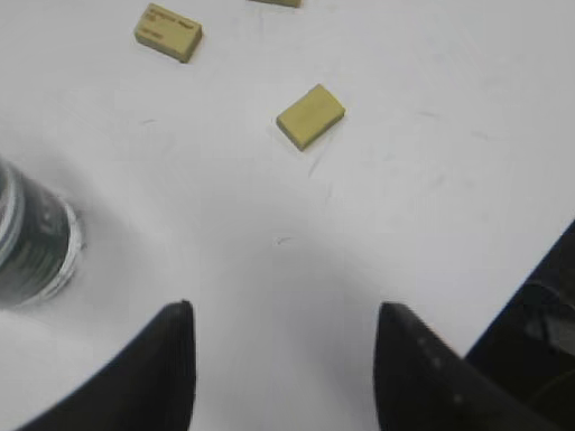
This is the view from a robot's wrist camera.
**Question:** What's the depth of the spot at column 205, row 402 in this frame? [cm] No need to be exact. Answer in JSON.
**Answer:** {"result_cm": 26}

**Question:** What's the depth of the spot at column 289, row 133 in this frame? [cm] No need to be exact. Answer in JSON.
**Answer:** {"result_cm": 29}

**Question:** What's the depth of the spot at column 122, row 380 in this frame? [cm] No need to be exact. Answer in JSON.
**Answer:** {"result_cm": 9}

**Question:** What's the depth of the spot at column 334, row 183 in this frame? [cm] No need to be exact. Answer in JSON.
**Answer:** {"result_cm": 29}

